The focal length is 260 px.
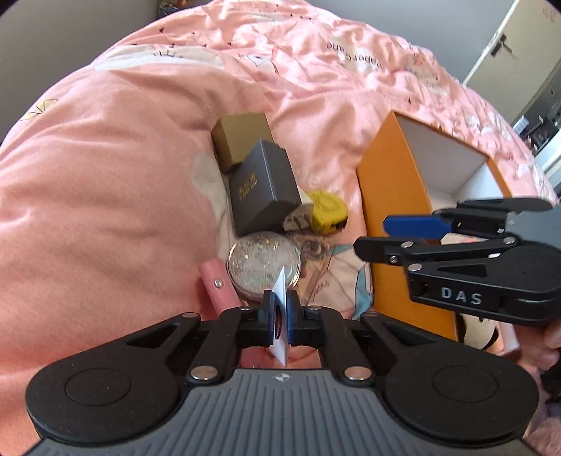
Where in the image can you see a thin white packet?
(281, 286)

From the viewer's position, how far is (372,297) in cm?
27.5

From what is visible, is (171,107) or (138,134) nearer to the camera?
(138,134)

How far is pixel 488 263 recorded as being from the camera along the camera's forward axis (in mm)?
98

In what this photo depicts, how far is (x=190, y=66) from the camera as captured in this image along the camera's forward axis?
271 mm

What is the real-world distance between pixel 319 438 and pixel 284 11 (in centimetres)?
106.8

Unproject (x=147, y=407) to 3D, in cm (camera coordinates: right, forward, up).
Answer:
(-3.0, 4.3, -3.8)

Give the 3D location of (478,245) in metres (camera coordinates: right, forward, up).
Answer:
(0.106, 0.111, -0.006)

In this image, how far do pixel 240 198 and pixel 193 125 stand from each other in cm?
10.4

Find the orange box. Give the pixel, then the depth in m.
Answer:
(393, 196), 0.267 m

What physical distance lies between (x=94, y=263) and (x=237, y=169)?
0.190m

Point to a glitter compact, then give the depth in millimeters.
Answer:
(259,263), 250 millimeters

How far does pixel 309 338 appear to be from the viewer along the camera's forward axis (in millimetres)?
97

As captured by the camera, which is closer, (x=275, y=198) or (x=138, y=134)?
(x=138, y=134)

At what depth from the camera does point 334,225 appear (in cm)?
28.7

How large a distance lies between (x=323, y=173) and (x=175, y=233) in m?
0.209

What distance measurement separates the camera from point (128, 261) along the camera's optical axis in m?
0.137

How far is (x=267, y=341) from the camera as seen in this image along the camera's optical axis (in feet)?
0.318

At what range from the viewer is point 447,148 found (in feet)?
1.052
